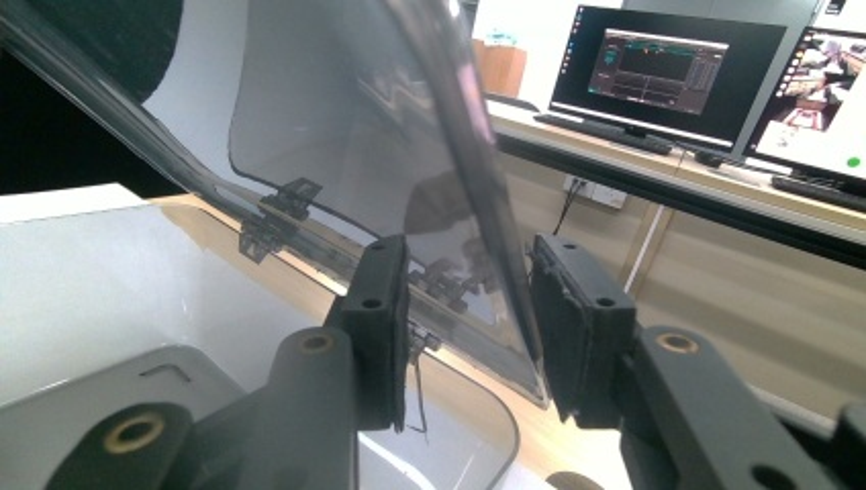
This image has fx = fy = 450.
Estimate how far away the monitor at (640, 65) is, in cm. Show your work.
Physical size ≈ 58.8 cm
Opposite edges: (563, 50), (755, 89)
Size in the image = √((755 - 563)² + (89 - 50)²) = 196 px
Distance from the camera = focal length · physical size / size in the image = 450 · 58.8 / 196 = 135.0 cm
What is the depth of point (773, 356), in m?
1.129
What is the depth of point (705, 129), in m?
1.357
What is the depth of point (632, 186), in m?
0.870
